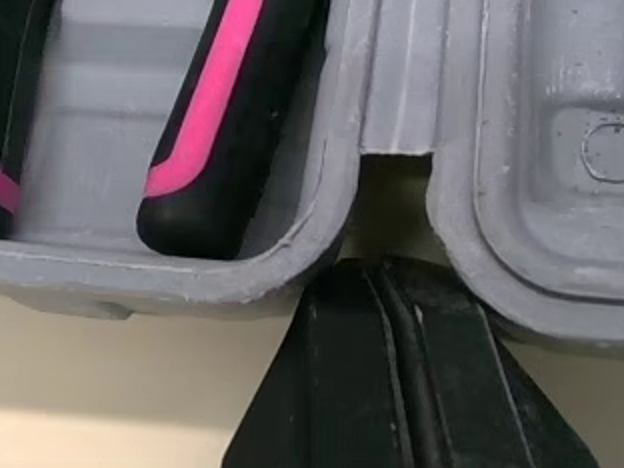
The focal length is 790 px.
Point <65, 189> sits 0.101m from the camera.
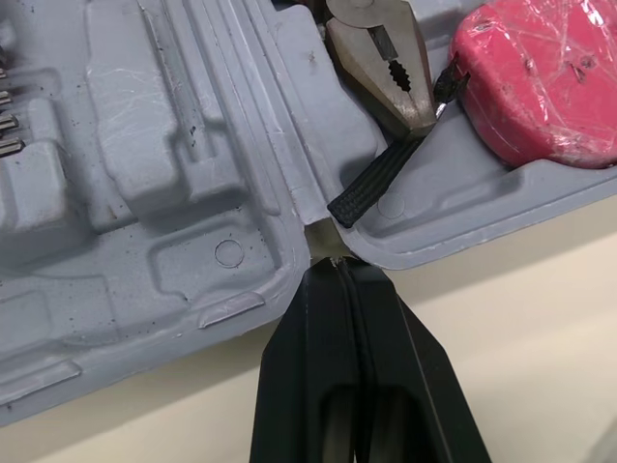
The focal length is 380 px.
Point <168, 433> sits 0.093m from the camera.
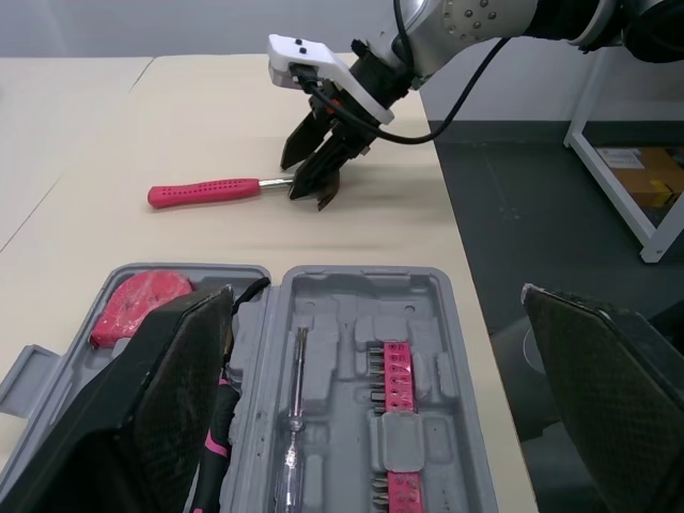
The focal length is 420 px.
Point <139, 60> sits 0.626m from the camera.
